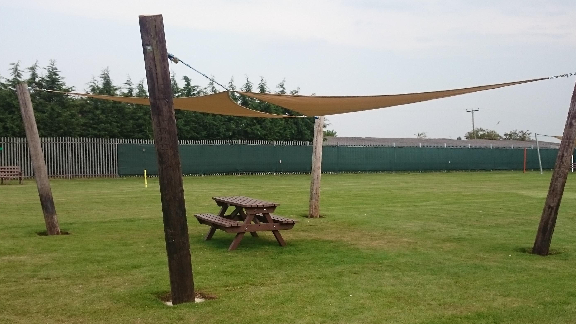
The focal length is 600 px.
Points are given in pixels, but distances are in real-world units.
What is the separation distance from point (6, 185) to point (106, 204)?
881cm

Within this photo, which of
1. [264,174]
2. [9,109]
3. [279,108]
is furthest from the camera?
[279,108]

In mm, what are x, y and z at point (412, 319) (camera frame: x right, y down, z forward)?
(940, 1188, 4532)

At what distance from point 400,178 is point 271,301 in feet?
76.6

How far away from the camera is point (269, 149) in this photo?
102 ft

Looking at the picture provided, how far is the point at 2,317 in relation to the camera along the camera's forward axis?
4.49 meters

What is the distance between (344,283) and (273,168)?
84.7ft

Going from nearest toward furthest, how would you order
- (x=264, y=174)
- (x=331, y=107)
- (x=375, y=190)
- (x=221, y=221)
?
(x=221, y=221) → (x=331, y=107) → (x=375, y=190) → (x=264, y=174)

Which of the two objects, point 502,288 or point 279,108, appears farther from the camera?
point 279,108

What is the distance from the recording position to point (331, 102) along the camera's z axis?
8.70 m

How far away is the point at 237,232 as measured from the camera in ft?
24.2

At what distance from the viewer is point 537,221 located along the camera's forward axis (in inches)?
414

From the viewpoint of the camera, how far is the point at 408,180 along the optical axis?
25715 mm

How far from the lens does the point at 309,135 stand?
34.8m

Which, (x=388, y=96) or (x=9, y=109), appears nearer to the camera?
(x=388, y=96)

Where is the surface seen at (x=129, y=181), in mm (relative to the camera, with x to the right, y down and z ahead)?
(-6427, 775, 24260)

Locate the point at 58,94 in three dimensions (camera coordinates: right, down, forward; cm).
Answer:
(-1069, -314, 2786)

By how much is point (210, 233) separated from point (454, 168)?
32035 mm

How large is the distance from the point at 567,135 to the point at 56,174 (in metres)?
22.5

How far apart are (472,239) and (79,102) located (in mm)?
23193

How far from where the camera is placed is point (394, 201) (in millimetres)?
14502

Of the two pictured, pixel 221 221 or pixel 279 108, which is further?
pixel 279 108

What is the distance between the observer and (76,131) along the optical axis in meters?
27.1
